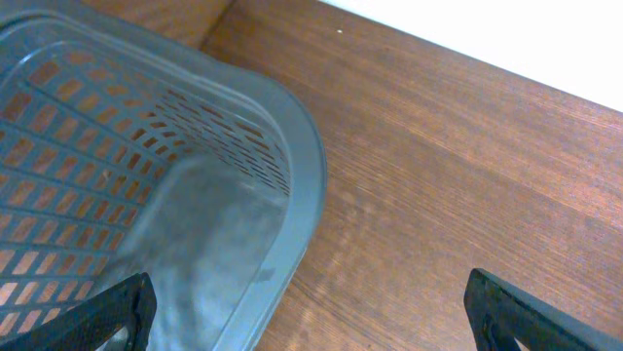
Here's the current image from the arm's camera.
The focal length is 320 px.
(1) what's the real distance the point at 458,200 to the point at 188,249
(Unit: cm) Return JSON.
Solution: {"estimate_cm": 37.0}
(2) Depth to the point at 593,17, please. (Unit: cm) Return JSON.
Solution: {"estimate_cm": 33.4}
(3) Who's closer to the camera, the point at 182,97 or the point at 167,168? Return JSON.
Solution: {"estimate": "point at 182,97"}
